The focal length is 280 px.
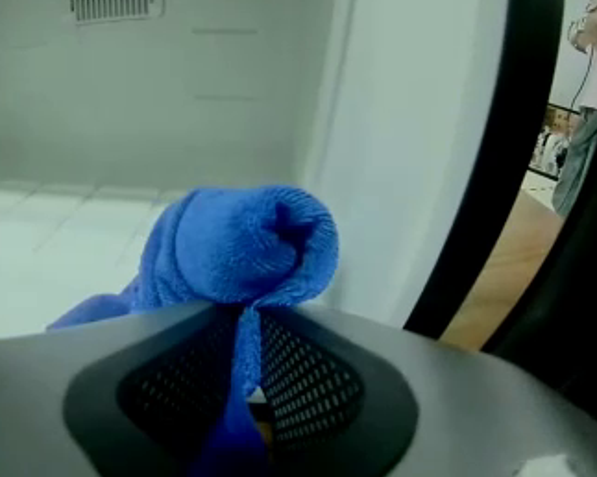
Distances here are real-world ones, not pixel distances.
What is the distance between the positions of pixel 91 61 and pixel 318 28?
0.728 feet

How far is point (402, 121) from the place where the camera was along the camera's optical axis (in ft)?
0.239

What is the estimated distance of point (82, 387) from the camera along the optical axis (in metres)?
0.050

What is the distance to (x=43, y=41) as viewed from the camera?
157 millimetres

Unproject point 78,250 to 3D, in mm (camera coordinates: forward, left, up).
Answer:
(154, 142, -16)

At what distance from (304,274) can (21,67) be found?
0.341m

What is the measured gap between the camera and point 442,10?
4.7cm

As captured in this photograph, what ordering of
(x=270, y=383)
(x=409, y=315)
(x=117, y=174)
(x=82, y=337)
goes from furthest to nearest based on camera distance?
(x=117, y=174) → (x=270, y=383) → (x=409, y=315) → (x=82, y=337)

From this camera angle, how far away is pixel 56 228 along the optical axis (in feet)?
0.531

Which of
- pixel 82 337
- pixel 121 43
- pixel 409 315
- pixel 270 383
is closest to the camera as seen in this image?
pixel 82 337

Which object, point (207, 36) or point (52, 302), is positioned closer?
point (52, 302)

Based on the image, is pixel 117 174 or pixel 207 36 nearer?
pixel 207 36

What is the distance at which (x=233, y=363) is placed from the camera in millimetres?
116

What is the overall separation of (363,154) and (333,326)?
61 millimetres

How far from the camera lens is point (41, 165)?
0.234 metres

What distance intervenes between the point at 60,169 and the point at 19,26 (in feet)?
0.544

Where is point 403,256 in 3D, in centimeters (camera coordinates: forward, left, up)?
(8.2, -3.0, -0.6)

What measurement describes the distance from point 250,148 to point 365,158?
18.2 centimetres

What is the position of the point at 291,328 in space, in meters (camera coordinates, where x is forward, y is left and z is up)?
(0.098, 0.002, -0.031)

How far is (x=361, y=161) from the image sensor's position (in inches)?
3.99

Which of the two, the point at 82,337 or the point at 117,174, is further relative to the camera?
the point at 117,174

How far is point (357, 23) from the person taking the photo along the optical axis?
8.3cm

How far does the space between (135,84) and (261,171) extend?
15.2cm
